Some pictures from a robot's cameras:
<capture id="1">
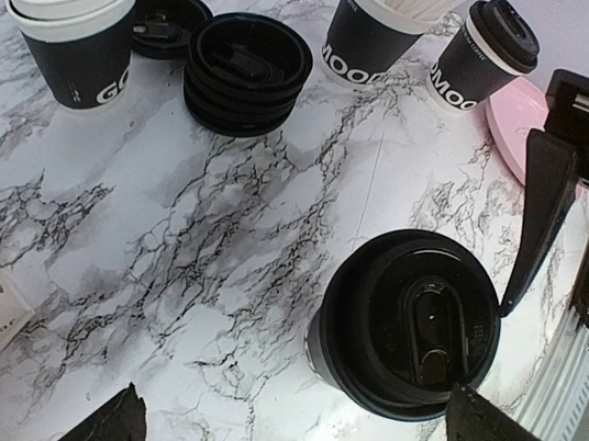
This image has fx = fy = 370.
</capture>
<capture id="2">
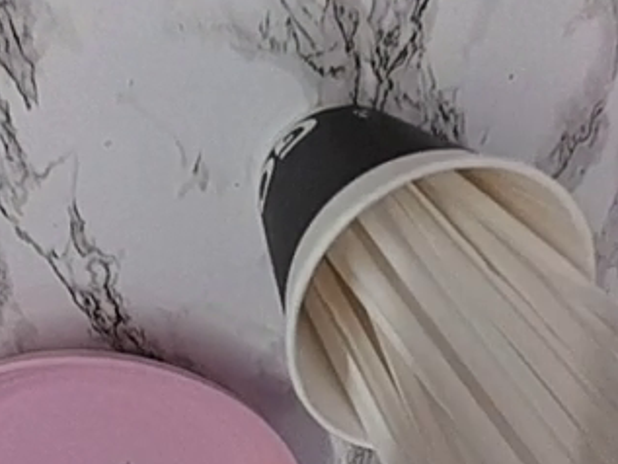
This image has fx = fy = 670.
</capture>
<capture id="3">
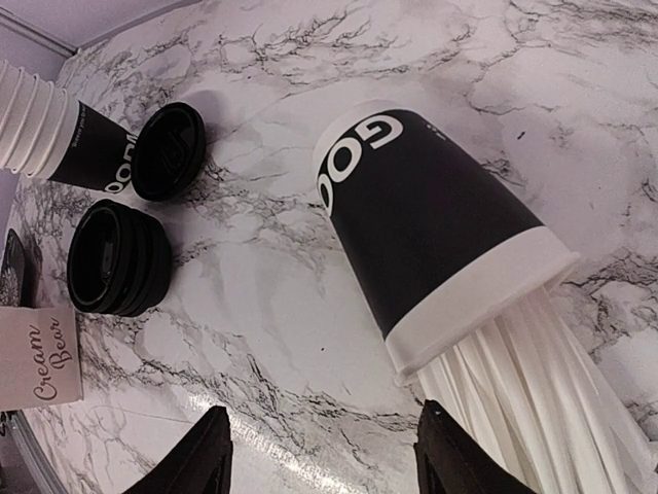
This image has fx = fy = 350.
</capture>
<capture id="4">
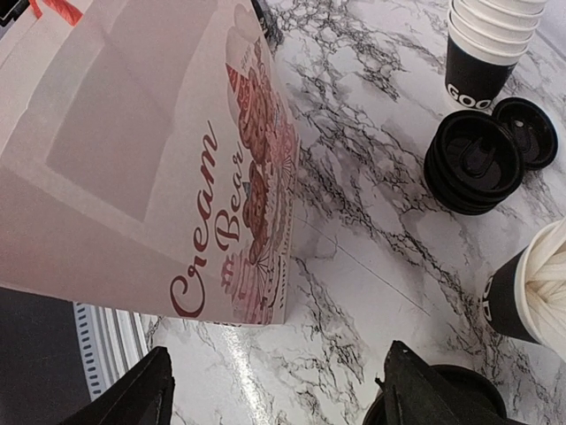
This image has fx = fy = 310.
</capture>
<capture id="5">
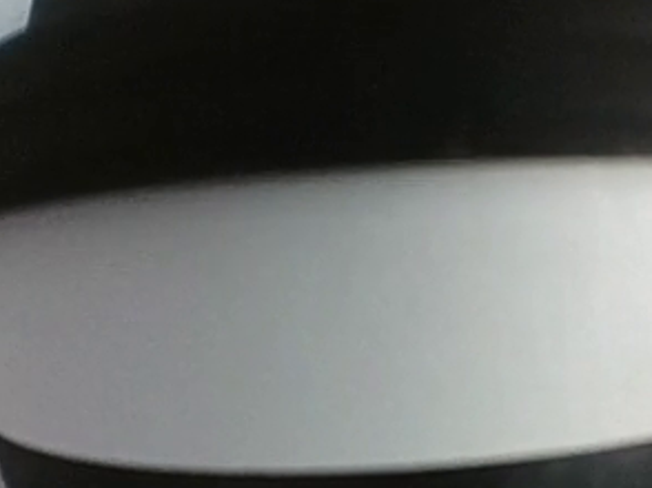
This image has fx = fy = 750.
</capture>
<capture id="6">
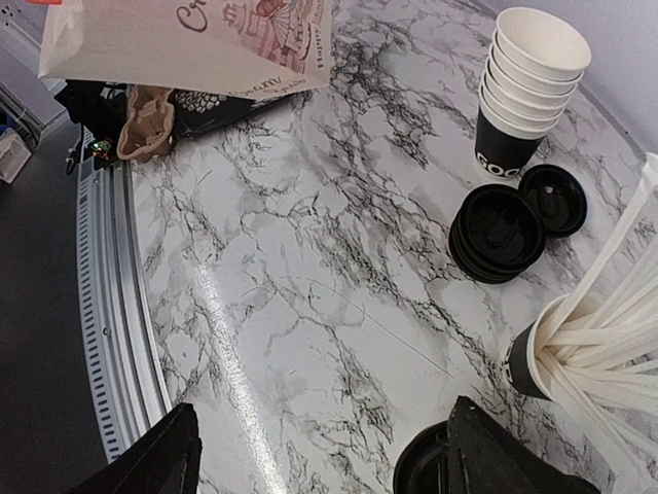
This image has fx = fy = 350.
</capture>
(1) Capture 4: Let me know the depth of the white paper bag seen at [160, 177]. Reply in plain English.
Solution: 9.6 cm.
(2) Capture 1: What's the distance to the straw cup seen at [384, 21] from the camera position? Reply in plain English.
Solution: The depth is 25.3 cm.
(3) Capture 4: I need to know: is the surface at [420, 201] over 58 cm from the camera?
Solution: no
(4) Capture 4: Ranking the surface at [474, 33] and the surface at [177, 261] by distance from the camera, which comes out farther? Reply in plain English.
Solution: The surface at [474, 33] is the more distant one.
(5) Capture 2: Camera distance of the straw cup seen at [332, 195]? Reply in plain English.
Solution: 16.3 cm.
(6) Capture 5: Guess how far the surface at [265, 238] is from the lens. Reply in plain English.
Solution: About 4.0 cm from the camera.
